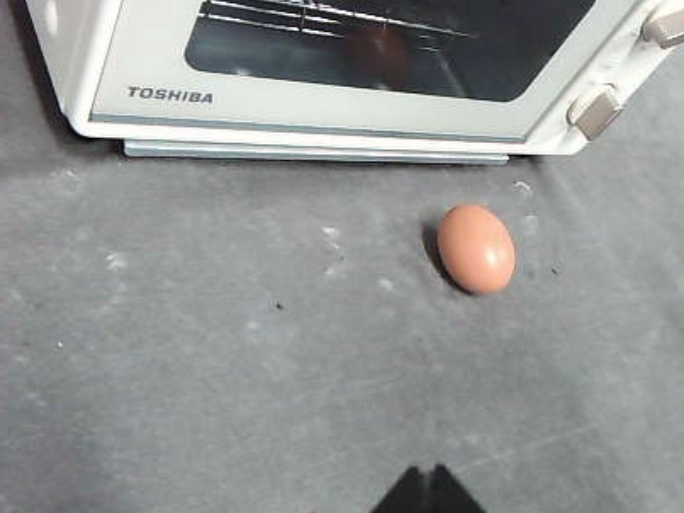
Measured across, the egg at [477, 248] comes to 4.8 centimeters.
The depth of the oven at [365, 21] is 37.9 centimeters.
